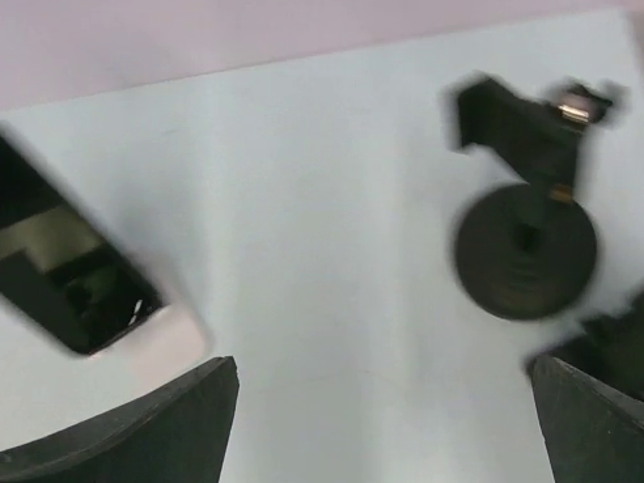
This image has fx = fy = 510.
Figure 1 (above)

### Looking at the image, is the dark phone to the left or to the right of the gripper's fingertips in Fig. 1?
left

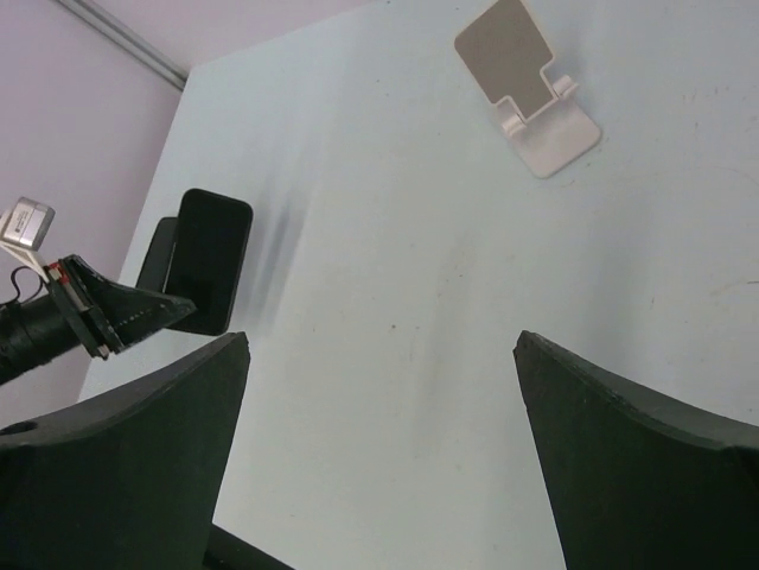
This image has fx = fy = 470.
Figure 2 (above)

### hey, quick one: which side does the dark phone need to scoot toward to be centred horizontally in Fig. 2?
right

